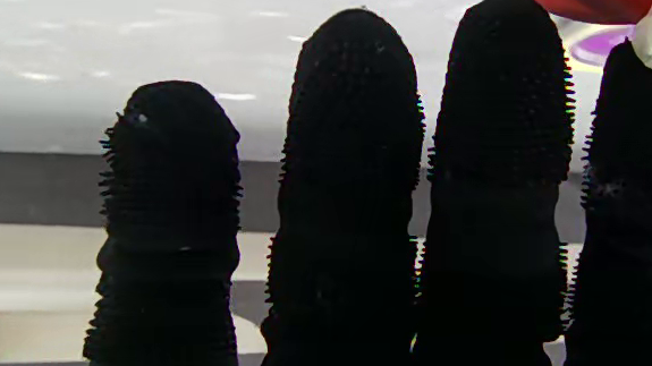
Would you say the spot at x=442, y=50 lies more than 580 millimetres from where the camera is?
no

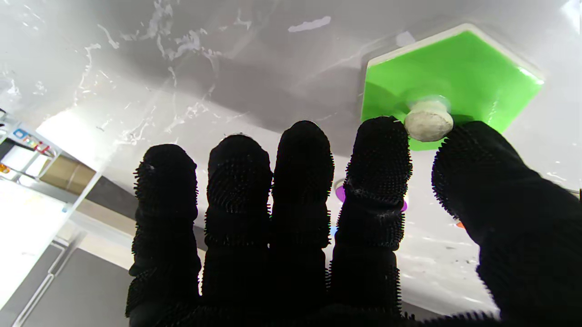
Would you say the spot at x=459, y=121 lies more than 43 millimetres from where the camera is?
yes

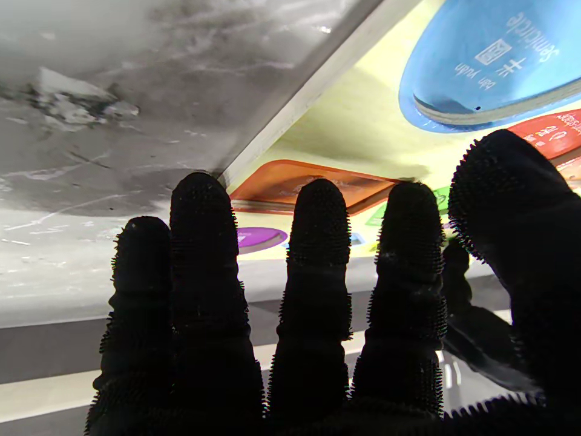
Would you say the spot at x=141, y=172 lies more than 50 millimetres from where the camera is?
yes

